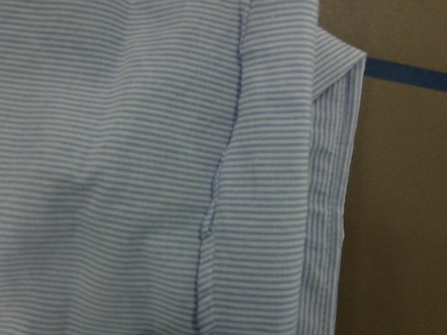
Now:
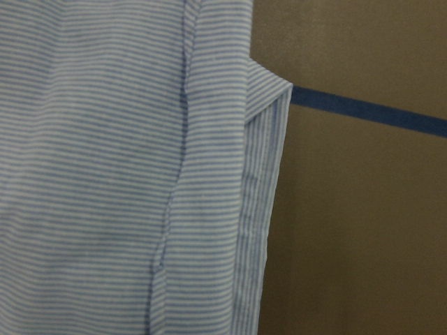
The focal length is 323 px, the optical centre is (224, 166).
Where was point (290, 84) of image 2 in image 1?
[364, 54]
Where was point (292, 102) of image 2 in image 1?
[366, 74]
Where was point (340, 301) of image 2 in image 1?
[421, 284]
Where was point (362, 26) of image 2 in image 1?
out of view
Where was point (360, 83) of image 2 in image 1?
[435, 53]
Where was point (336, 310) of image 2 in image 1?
[417, 294]
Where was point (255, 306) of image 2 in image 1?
[333, 287]
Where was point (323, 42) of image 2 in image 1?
[394, 11]
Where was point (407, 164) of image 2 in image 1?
out of view
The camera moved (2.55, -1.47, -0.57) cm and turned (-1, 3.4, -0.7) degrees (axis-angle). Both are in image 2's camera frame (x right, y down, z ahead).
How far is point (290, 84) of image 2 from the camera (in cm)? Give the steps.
In image 1: (364, 54)
Lens distortion: small
Corrected for the turn = (364, 54) rotated by (1, -3.4, 0.7) degrees = (344, 52)
Disparity in x = 344 - 290 = 54 px
Pixels from centre = 344 - 224 = 120 px
Depth = (focal length * move right - pixels from centre * move ahead) / disparity = (323 * 2.55 - 120 * (-0.57)) / 54 = (823.65 - (-68.4)) / 54 = 892.05 / 54 = 16.5 cm
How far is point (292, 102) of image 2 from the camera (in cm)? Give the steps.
In image 1: (366, 74)
Lens distortion: small
Corrected for the turn = (366, 74) rotated by (1, -3.4, 0.7) degrees = (345, 72)
Disparity in x = 345 - 292 = 53 px
Pixels from centre = 345 - 224 = 121 px
Depth = (focal length * move right - pixels from centre * move ahead) / disparity = (323 * 2.55 - 121 * (-0.57)) / 53 = (823.65 - (-68.97)) / 53 = 892.62 / 53 = 16.8 cm
